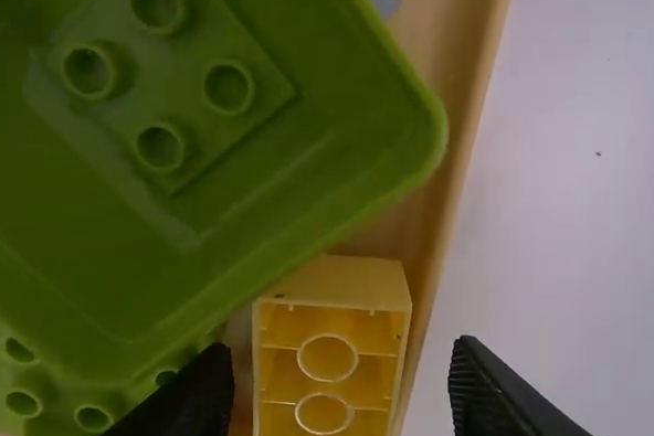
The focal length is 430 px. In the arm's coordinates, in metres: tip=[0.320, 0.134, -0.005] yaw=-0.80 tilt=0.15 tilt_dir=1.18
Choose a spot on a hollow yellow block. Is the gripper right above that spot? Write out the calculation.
Hollow yellow block: at (333, 285)
Going straight down, the gripper lands at: (338, 364)
Gap right in the image ≈ -0.002 m
Gap up in the image ≈ 0.018 m
Image right, in the arm's axes = (cos(yaw), sin(yaw)) = (cos(-0.80), sin(-0.80)) = (0.697, -0.717)
Image up, in the arm's axes = (-sin(yaw), cos(yaw)) = (0.717, 0.697)
Move = gap right × image right + gap up × image up = -0.002 × (0.697, -0.717) + 0.018 × (0.717, 0.697) = (0.012, 0.014) m
Goal = tip + move = (0.320, 0.134) + (0.012, 0.014) = (0.332, 0.148) m
Distance to move = √(0.012² + 0.014²) = 0.018 m
Lined up (within 0.02 m)? 0.018 < 0.02, so yes
